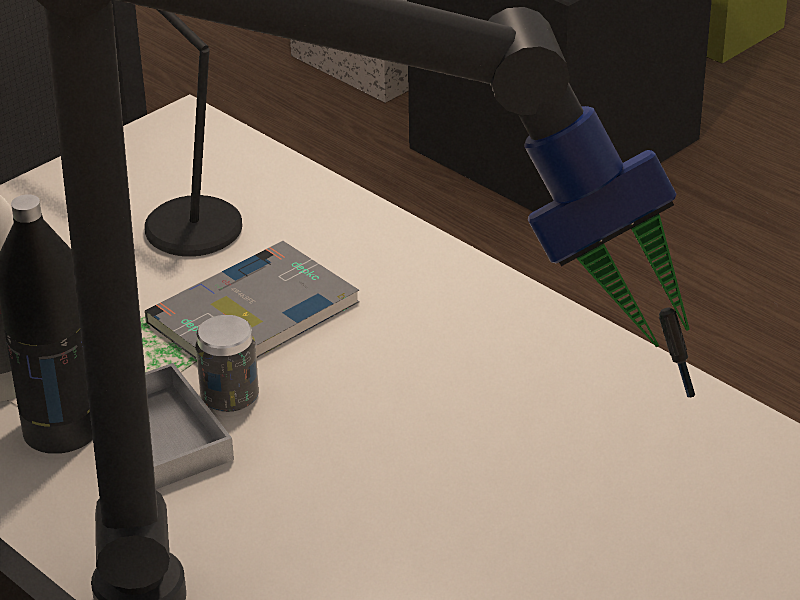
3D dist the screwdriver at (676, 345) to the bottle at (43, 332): 0.68 metres
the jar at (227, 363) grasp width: 0.07 metres
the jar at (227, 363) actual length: 0.11 metres
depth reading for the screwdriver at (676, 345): 1.87 metres
